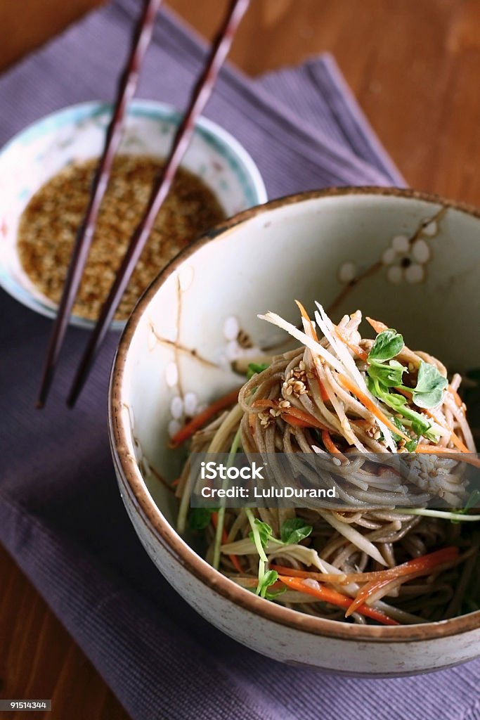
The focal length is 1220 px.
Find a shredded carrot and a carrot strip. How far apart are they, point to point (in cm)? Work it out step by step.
Shredded carrot: pixel (368, 576), depth ≈ 44.0 cm
Carrot strip: pixel (336, 598), depth ≈ 43.4 cm
Difference across the image ≈ 1.4 cm
Depth difference = 44.0 − 43.4 = 0.6 cm
Total distance = √(difference across the image² + depth difference²) = √(1.4² + 0.6²) = 1.5 cm
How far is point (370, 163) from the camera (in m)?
0.642
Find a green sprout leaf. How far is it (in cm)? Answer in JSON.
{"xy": [429, 387], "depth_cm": 43.0}
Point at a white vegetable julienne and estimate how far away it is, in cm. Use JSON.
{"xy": [350, 365], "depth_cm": 42.0}
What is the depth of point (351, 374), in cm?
42.1
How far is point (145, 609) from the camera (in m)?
0.499
